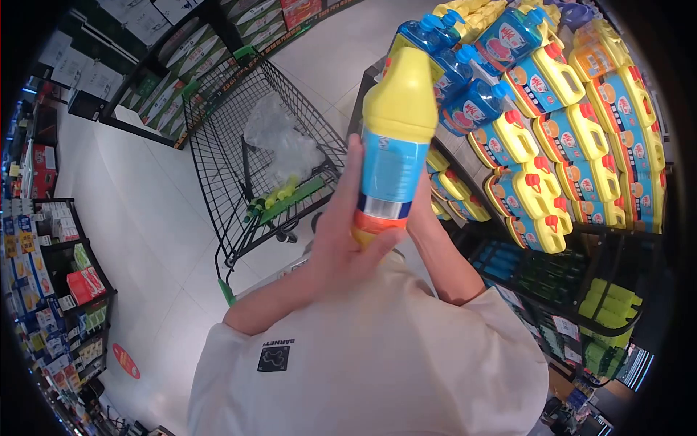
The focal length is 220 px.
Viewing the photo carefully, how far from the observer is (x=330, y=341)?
0.211m

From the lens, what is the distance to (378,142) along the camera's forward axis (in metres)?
0.178

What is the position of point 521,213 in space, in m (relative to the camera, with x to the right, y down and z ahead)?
(0.536, -0.030, 0.494)

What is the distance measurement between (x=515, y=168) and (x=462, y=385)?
2.006 feet

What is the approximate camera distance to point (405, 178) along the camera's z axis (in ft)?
0.629

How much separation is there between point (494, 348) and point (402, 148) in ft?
0.768

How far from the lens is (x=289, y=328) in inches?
9.49

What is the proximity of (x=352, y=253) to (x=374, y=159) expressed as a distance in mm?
95

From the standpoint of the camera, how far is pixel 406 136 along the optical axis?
175 mm

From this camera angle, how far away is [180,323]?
5.181 feet

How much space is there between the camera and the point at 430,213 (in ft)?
0.943

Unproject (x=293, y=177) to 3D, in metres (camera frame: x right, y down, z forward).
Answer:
(-0.192, -0.189, 0.902)

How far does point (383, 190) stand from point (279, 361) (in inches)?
7.95

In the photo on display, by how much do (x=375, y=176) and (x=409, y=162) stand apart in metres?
0.033

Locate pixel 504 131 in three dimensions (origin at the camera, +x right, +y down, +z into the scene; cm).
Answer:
(42.0, -23.4, 41.5)

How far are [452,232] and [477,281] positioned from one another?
3.159ft

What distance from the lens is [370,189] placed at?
20.7cm

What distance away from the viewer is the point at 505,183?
48.9cm
